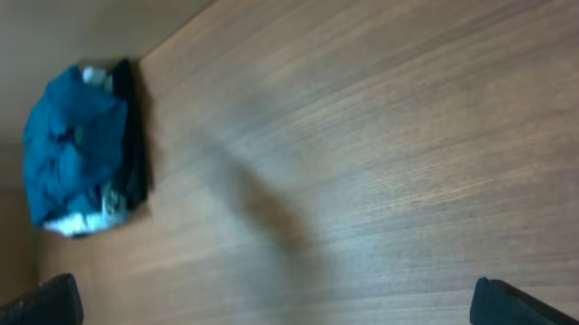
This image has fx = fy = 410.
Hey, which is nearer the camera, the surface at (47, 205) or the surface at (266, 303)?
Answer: The surface at (266, 303)
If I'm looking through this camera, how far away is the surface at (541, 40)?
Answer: 35.6 cm
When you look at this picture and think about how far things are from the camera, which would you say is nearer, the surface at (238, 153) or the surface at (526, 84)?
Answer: The surface at (526, 84)
